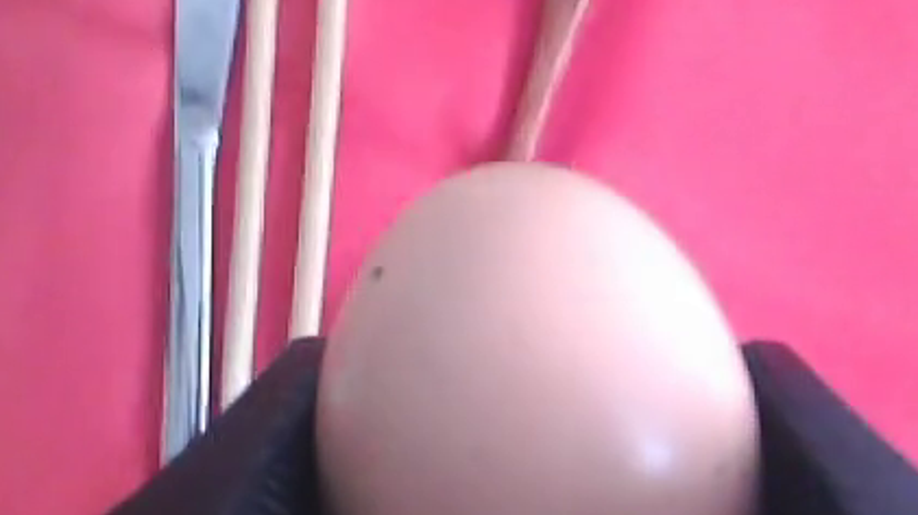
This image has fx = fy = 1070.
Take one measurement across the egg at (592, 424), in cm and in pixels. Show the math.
Physical size ≈ 4.0 cm
Edges: (317, 424), (755, 424)
Size in pixels = 755 - 317 = 438 px
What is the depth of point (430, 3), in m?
0.274
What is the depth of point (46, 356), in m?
0.260
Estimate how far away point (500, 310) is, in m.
0.093
